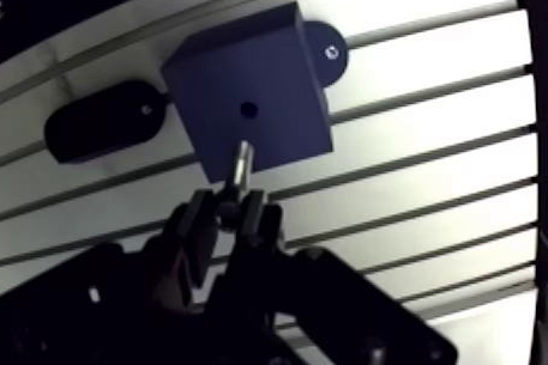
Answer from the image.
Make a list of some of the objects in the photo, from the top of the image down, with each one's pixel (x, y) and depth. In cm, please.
- dark blue square block: [253, 79]; 23.2 cm
- black oval plastic part: [130, 113]; 30.1 cm

